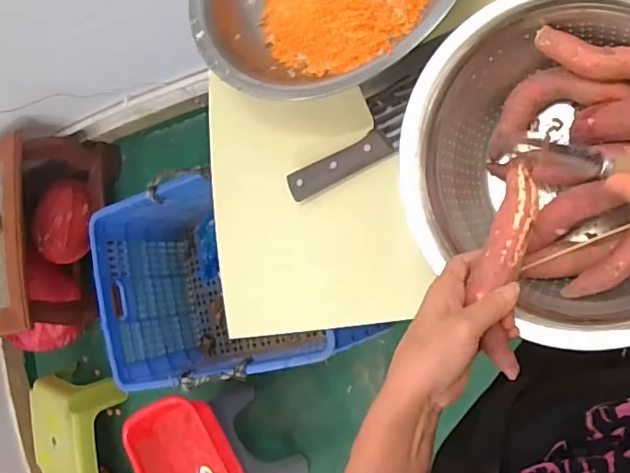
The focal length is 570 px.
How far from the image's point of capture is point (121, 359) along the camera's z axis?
48.51 inches

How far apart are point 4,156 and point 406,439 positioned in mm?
1384

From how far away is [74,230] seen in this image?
1548mm

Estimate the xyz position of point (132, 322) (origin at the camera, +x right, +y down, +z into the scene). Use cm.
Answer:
(-44.9, 19.3, 130.3)

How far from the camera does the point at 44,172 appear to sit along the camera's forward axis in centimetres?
146.9

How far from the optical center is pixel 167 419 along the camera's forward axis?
1.300 metres

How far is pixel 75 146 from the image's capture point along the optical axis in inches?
63.37

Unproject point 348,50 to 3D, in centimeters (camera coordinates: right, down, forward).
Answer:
(2.8, -19.6, 58.5)

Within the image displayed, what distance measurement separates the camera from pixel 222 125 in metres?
0.657

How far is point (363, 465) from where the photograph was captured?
35.2 centimetres

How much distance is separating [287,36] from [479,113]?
242 mm

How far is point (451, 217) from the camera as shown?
47.8 cm

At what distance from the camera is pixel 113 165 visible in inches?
65.16

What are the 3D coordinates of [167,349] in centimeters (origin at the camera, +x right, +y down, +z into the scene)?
(-37.5, 26.5, 135.3)
